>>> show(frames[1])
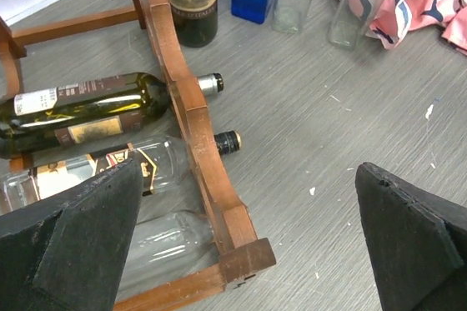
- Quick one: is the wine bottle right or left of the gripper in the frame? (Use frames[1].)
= left
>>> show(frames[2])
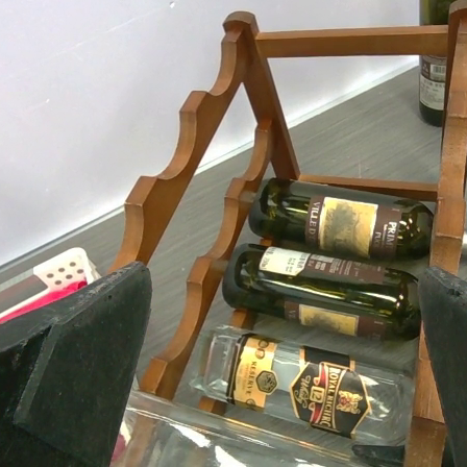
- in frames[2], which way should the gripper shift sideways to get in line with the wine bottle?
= right
